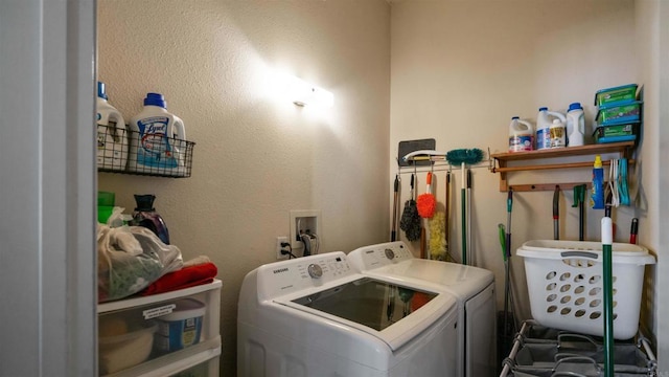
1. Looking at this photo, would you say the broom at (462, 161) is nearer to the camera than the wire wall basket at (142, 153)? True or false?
False.
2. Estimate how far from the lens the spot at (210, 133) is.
1.64 m.
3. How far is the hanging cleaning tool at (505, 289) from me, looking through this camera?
2.28 m.
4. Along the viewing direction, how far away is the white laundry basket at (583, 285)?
1.61 m.
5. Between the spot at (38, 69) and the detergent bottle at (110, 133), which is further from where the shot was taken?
The detergent bottle at (110, 133).
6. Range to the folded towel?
1.16 m.
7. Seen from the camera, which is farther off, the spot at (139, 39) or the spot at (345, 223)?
The spot at (345, 223).
